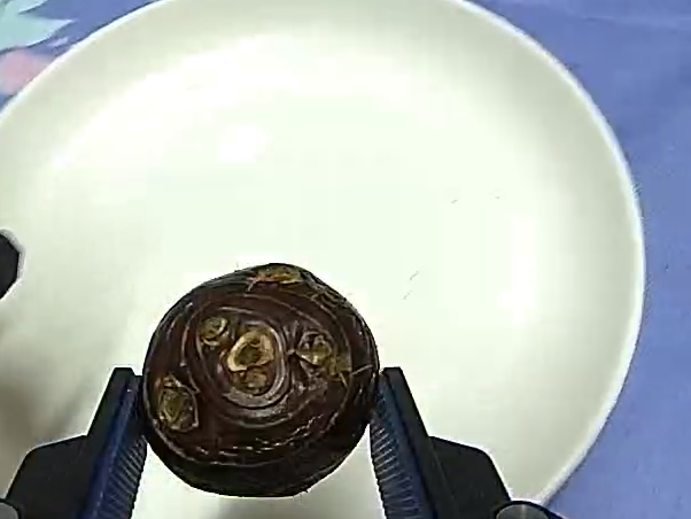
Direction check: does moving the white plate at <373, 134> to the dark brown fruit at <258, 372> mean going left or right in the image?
left
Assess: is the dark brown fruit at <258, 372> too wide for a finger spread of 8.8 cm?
no
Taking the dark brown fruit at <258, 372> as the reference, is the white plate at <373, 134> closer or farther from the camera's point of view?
farther
